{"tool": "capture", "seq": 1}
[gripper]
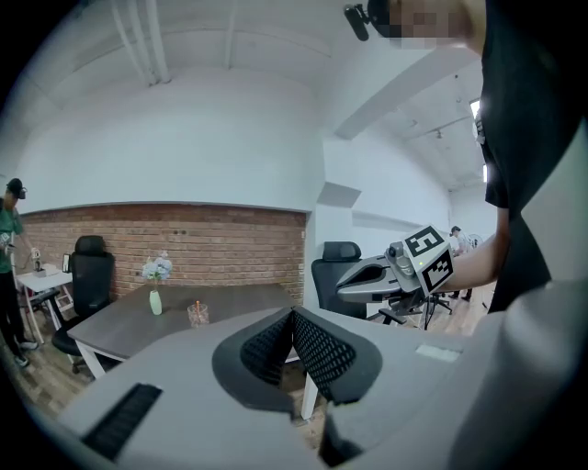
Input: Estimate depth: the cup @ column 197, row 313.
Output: 0.5 m
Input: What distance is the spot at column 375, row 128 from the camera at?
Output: 1.6 m
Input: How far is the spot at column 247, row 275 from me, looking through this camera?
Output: 1.1 m
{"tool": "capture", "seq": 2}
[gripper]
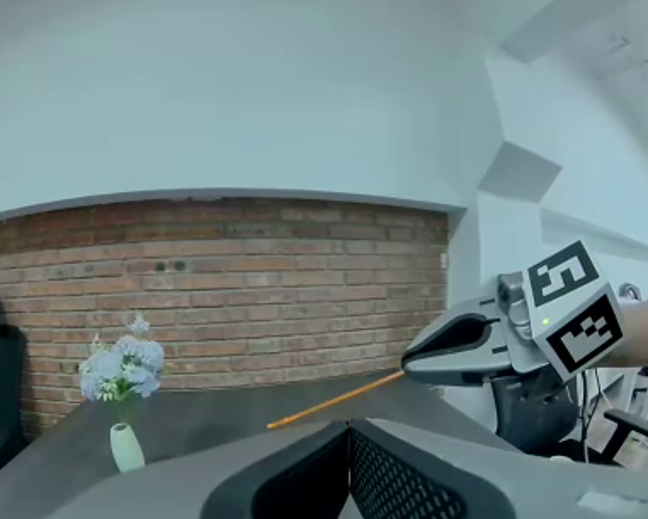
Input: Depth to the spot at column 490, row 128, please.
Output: 0.8 m
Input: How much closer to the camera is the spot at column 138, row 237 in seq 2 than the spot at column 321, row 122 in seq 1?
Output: 0.4 m
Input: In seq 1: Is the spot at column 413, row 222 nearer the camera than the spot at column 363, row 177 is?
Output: no
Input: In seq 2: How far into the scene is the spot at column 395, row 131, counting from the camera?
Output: 0.9 m
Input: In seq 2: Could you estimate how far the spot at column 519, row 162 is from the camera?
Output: 0.8 m
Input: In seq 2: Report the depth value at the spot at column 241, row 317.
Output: 0.9 m
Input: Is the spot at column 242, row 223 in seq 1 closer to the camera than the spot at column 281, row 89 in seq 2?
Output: no
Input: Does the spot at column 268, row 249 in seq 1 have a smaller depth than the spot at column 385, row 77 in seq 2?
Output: no
